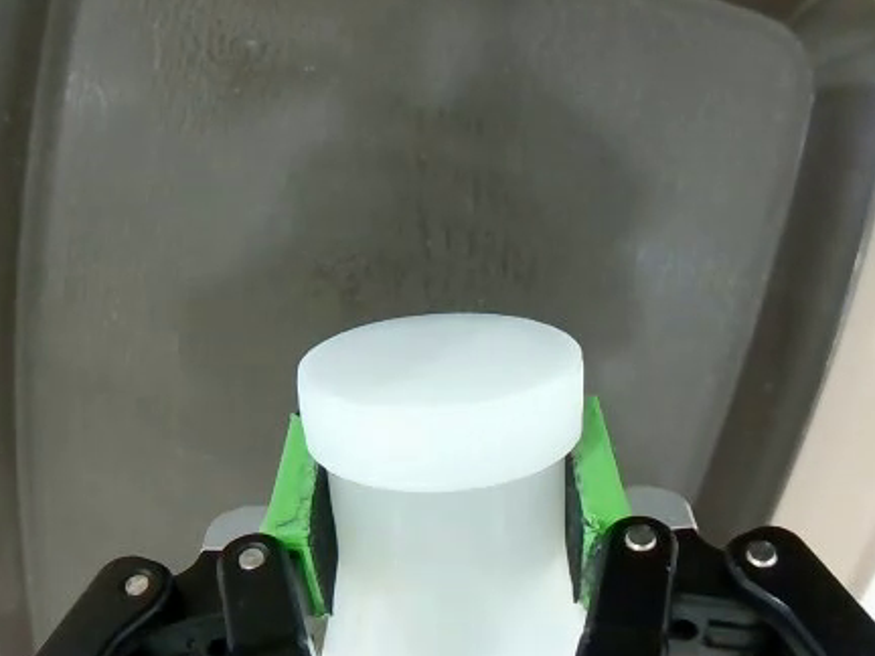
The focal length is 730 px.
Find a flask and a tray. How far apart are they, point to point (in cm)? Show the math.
Flask: at (438, 391), depth ≈ 12.0 cm
Tray: at (400, 126), depth ≈ 21.5 cm
Gap in the image plane ≈ 6.6 cm
Depth gap = 21.5 - 12.0 = 9.5 cm
Total distance = √(gap in the image plane² + depth gap²) = √(6.6² + 9.5²) = 11.6 cm
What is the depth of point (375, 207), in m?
0.221
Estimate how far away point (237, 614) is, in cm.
9.1
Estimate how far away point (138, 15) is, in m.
0.205
